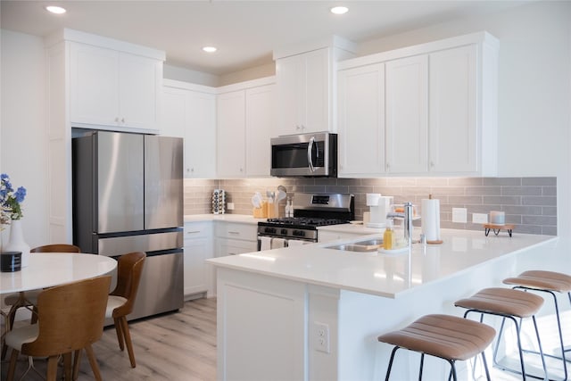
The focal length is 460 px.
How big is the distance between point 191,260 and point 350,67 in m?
2.60

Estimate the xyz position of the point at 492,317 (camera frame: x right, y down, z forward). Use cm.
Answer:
(141, 86, 316)

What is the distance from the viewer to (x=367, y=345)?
6.88 ft

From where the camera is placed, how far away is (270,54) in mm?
5062

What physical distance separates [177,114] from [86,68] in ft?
3.95

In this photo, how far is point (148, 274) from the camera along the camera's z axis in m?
4.35

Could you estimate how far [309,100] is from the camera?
454cm

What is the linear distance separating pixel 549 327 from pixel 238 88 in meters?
3.86

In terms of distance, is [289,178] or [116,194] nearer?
[116,194]

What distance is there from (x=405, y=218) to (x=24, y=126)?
361 cm

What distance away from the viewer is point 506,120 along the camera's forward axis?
3.74 m

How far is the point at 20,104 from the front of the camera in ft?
14.1

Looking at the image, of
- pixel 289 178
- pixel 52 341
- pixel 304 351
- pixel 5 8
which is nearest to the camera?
pixel 304 351

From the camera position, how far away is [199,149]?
17.9 ft

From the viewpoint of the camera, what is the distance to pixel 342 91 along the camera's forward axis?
438cm

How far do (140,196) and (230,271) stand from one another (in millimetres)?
2203

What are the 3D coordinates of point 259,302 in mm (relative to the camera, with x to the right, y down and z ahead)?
(-126, 540, 2225)

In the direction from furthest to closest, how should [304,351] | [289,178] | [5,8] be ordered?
1. [289,178]
2. [5,8]
3. [304,351]

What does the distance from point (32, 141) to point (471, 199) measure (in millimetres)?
4021

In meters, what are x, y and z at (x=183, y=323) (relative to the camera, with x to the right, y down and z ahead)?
(-0.93, 1.21, 4.23)

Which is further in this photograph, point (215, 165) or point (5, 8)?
point (215, 165)

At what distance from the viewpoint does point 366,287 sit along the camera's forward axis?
1782mm
